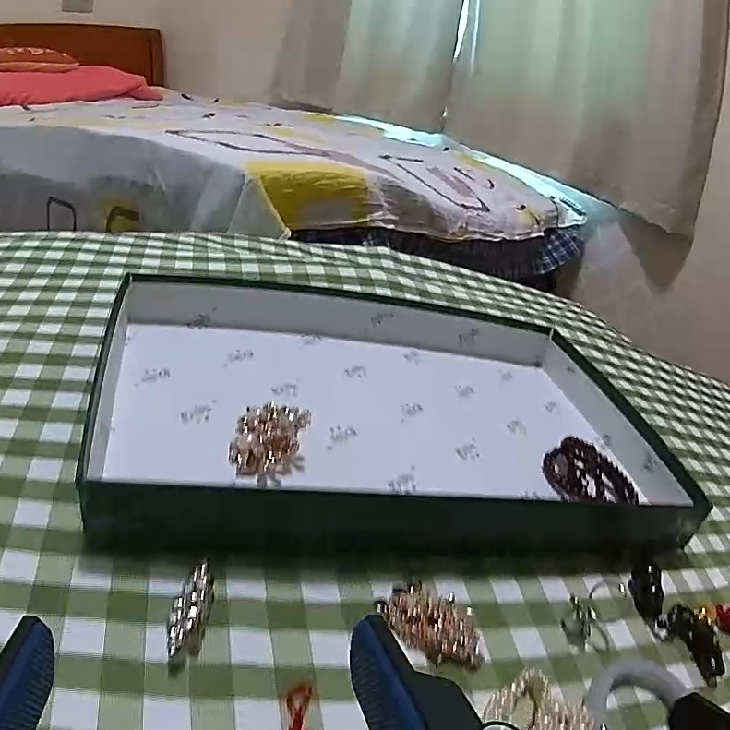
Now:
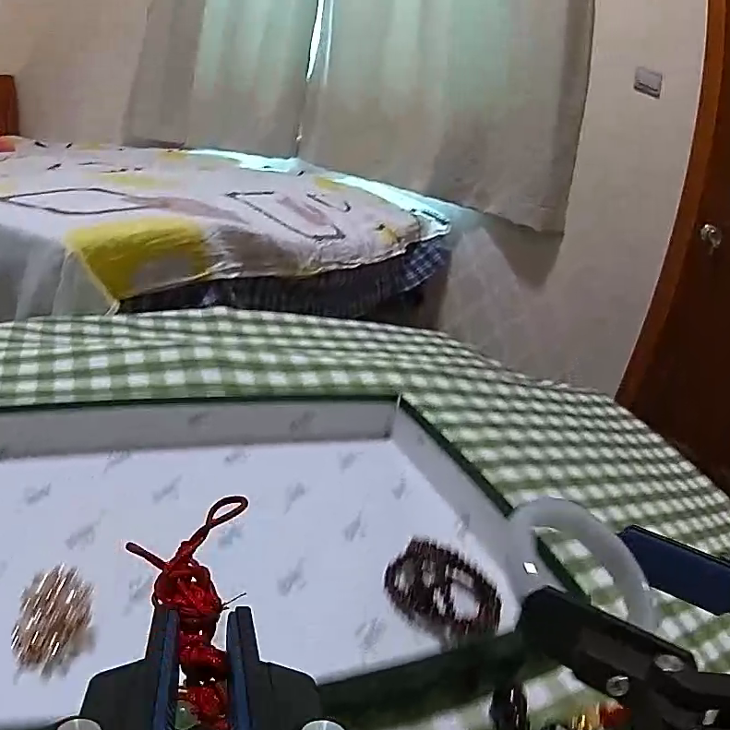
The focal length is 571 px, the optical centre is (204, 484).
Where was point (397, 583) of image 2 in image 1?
[553, 468]
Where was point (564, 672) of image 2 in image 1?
[688, 574]
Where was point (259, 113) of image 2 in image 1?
[406, 89]
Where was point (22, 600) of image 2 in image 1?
[239, 423]
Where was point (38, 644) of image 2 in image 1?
[258, 453]
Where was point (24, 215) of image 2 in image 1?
[197, 145]
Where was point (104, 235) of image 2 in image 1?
[278, 169]
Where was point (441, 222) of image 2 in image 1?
[578, 213]
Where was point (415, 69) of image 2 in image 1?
[558, 61]
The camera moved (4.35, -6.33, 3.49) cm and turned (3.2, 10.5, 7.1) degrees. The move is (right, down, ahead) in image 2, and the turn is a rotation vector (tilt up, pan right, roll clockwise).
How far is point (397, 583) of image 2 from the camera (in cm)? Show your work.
In image 1: (553, 468)
Lens distortion: too large to triangulate
Estimated depth ≈ 27.3 cm
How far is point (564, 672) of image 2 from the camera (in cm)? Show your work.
In image 1: (688, 574)
Lens distortion: too large to triangulate
Estimated depth ≈ 23.8 cm
